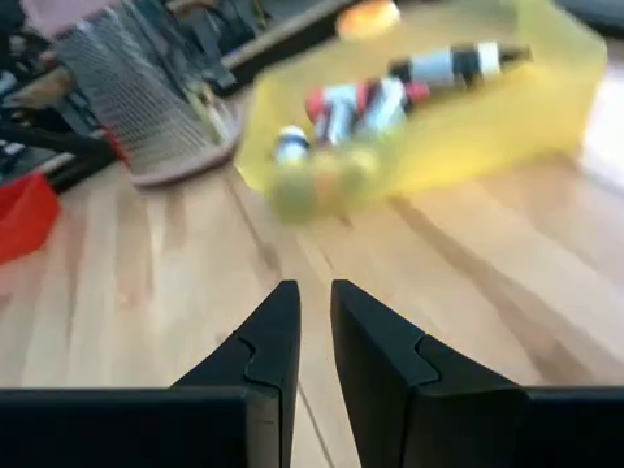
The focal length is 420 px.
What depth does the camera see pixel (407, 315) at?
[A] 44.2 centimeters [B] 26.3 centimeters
B
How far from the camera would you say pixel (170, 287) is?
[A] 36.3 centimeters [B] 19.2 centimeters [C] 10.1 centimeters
A
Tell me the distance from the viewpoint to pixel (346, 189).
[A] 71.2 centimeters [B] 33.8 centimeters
B
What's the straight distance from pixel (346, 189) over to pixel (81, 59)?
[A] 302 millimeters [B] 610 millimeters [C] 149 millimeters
A
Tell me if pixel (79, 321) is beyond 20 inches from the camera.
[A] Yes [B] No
B
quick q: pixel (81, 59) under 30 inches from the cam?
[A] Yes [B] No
A
